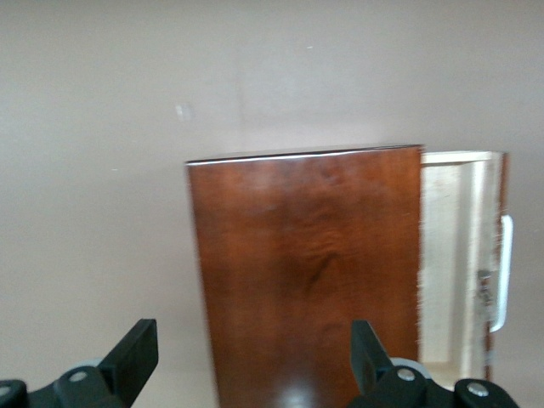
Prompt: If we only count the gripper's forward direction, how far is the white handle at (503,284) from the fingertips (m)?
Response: Approximately 0.241 m.

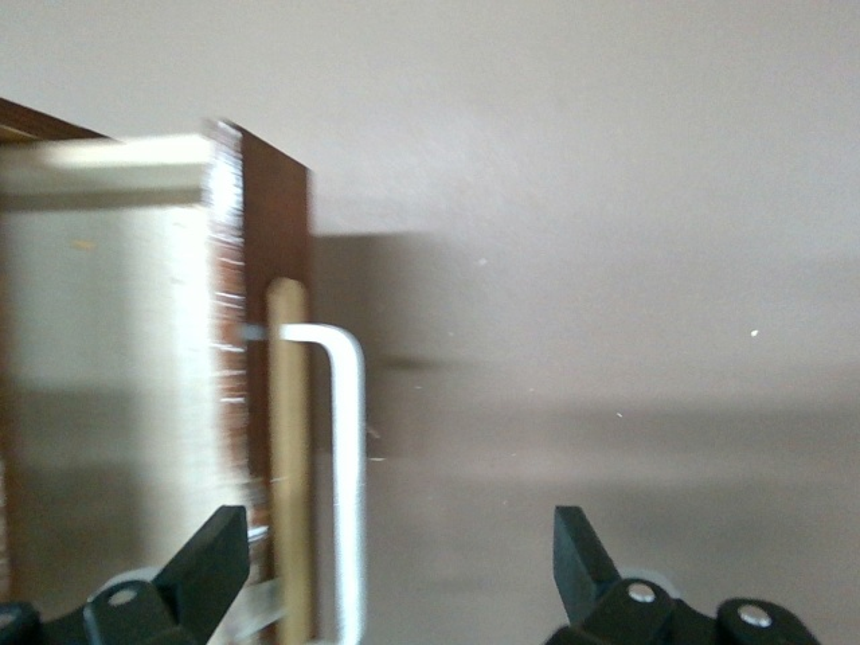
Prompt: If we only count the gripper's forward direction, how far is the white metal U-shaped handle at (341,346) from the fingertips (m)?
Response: Approximately 0.075 m.

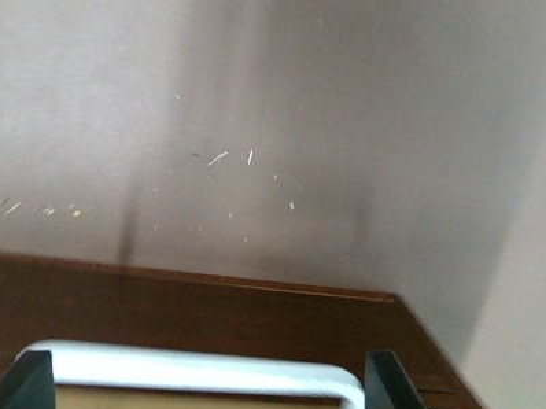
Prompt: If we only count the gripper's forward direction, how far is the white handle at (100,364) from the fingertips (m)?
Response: Approximately 0.077 m.

